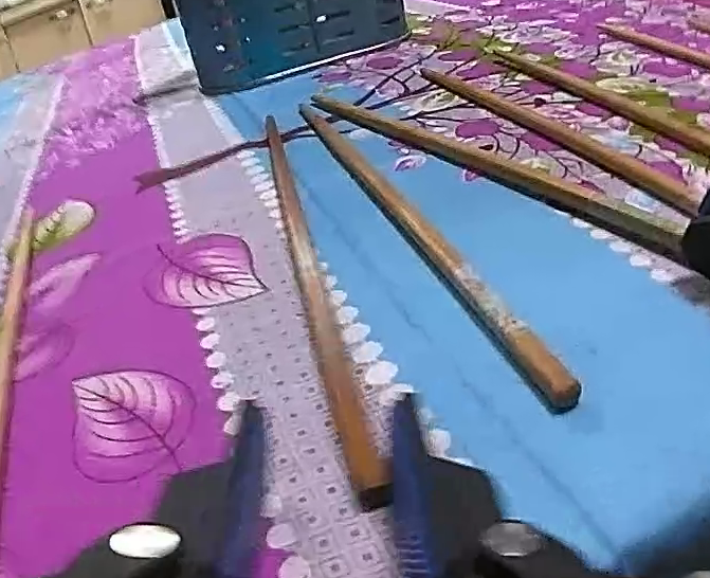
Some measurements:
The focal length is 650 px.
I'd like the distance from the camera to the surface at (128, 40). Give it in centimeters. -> around 70.0 cm
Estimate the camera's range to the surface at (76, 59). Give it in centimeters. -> around 67.0 cm
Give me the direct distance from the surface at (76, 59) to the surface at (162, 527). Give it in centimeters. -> around 72.1 cm
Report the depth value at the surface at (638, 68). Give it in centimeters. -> around 29.7 cm
